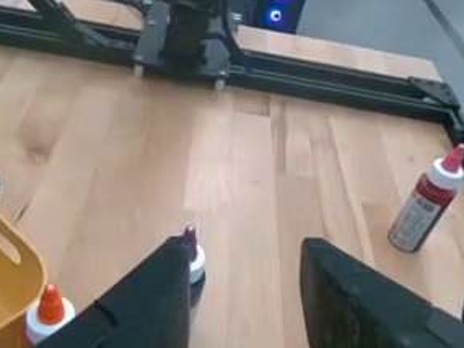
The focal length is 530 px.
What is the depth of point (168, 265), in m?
0.090
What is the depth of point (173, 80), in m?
0.696
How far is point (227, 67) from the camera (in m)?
0.686
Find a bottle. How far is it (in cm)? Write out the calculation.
Pixel: (440, 181)
Edges: (397, 246), (463, 147)
Apparent size = √((463 - 397)² + (246 - 147)²) = 119 px
Physical size ≈ 11.4 cm
Distance from the camera = focal length × physical size / apparent size = 530 × 11.4 / 119 = 50.8 cm
